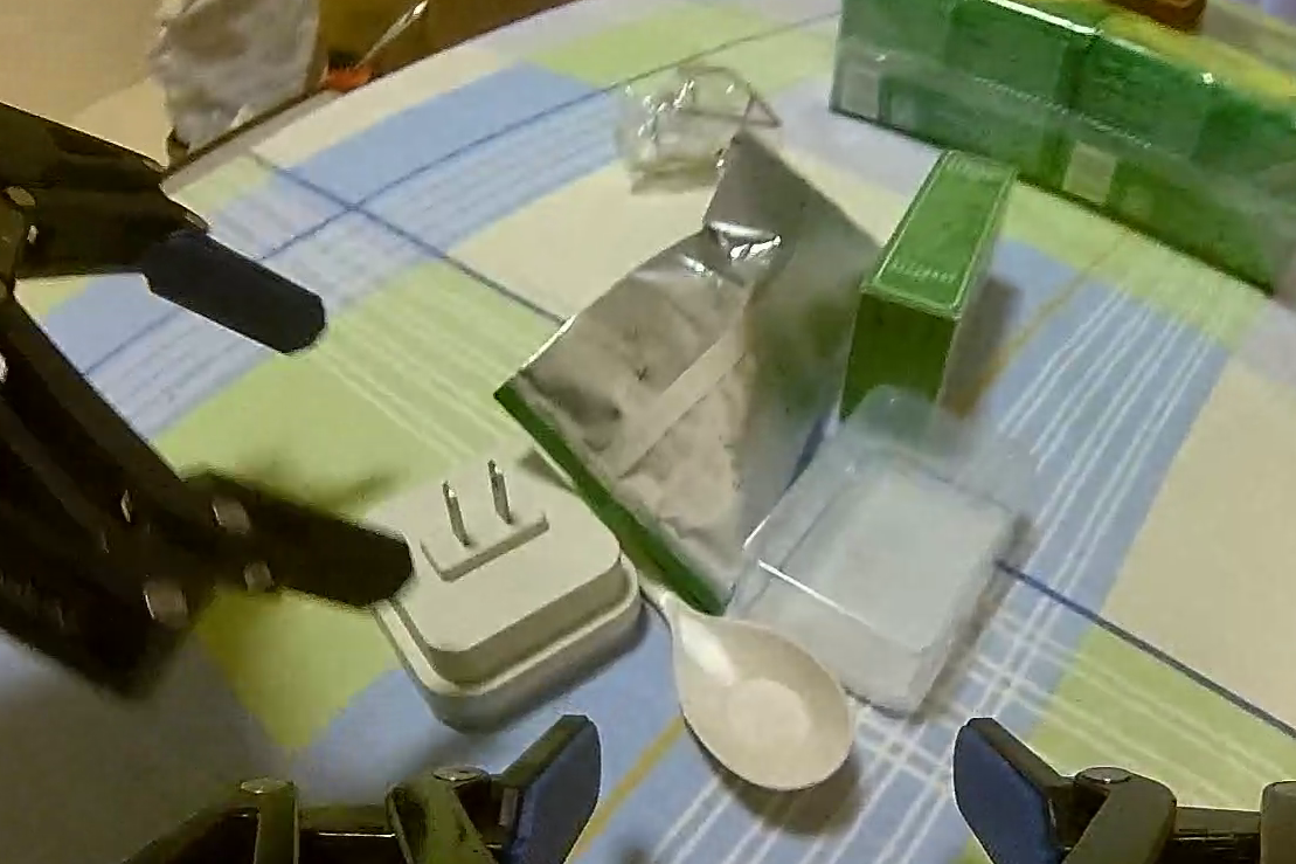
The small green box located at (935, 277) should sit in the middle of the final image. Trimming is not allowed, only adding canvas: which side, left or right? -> right
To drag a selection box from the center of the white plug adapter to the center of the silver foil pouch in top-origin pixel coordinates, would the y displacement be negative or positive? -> negative
